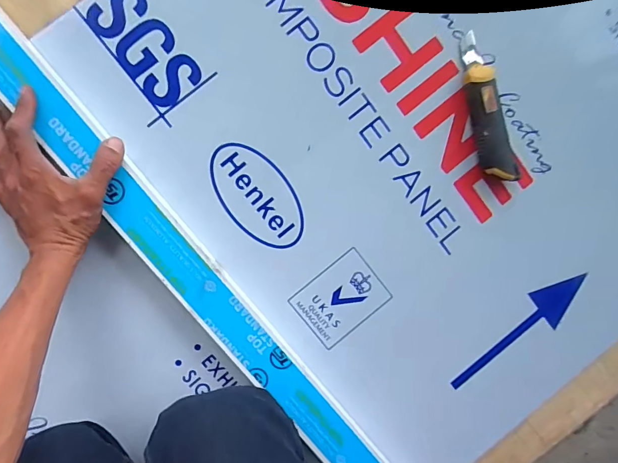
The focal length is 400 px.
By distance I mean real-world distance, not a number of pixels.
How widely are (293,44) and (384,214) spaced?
8.03 inches

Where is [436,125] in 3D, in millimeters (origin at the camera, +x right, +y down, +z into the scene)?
(139, -116, 444)

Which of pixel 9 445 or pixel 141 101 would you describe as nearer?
pixel 9 445

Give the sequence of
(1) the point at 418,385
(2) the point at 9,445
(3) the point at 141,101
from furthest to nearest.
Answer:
(1) the point at 418,385 → (3) the point at 141,101 → (2) the point at 9,445

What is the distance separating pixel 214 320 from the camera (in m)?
0.40

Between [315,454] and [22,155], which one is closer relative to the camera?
[22,155]

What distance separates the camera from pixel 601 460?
505 mm

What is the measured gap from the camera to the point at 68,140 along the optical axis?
0.36m

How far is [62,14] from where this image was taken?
1.234 feet

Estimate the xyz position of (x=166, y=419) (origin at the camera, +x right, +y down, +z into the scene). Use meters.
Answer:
(-0.128, 0.169, 0.356)

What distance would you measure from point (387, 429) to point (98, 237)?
1.704 feet

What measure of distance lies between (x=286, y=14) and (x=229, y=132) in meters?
0.13

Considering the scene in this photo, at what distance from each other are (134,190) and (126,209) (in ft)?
0.07

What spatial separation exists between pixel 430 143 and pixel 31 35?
16.29 inches

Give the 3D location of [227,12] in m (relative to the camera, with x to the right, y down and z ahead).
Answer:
(-0.082, -0.220, 0.399)

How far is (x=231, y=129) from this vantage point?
0.42 meters

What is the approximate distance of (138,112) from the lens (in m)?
0.39

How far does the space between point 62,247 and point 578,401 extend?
59.5 centimetres

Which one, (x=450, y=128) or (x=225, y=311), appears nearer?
(x=225, y=311)

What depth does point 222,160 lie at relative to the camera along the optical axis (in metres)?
0.41

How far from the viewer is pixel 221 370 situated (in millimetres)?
429

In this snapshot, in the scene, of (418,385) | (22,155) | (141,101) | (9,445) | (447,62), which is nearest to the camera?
(9,445)

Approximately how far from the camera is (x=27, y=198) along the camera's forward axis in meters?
0.34
